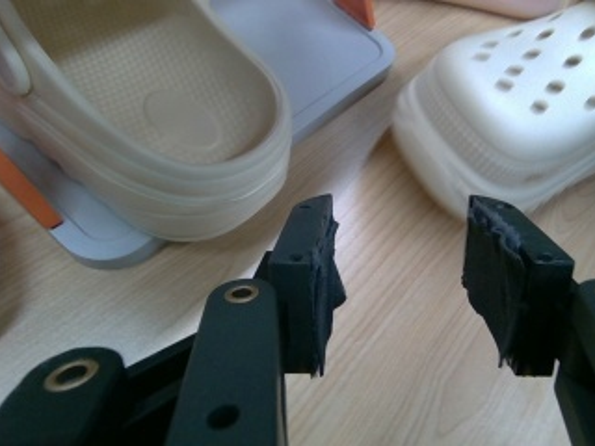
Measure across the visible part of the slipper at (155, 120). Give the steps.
Actual span ≈ 13.2 cm
Opposite edges: (0, 120), (290, 120)
Span in the image = 290 - 0 = 290 px
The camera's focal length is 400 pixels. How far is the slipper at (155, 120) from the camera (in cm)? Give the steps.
Depth = focal length * actual span / span in the image = 400 * 13.2 / 290 = 18.2 cm
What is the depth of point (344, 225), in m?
0.23
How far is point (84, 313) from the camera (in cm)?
17.3
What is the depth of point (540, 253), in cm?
7.8
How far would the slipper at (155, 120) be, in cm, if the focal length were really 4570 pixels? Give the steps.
Depth = focal length * actual span / span in the image = 4570 * 13.2 / 290 = 208.0 cm
